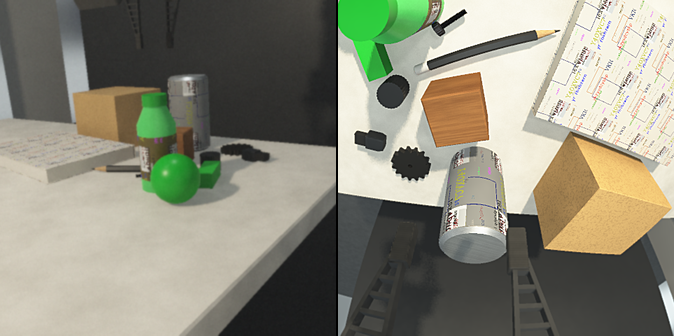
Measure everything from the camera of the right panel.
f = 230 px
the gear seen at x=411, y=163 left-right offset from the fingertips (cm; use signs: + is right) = -8.4
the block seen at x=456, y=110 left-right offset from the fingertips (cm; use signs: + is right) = -1.5
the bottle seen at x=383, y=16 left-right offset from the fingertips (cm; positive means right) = -3.9
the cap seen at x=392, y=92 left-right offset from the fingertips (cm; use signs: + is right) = -8.1
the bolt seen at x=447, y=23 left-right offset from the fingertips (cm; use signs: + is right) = -2.7
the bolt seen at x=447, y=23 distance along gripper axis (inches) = 6.2
